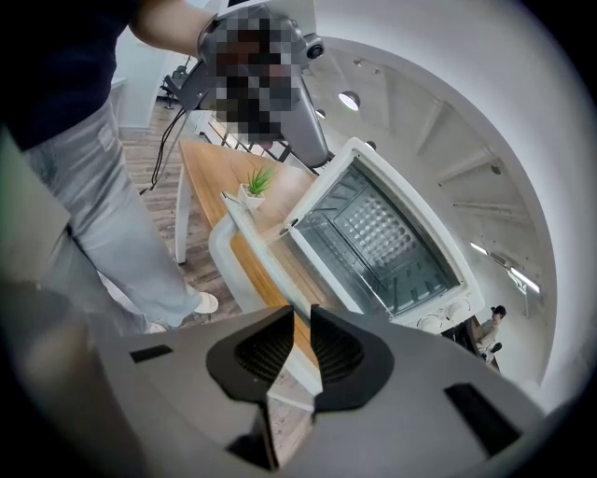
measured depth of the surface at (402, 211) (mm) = 250
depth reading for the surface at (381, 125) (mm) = 3884
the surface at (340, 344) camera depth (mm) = 63
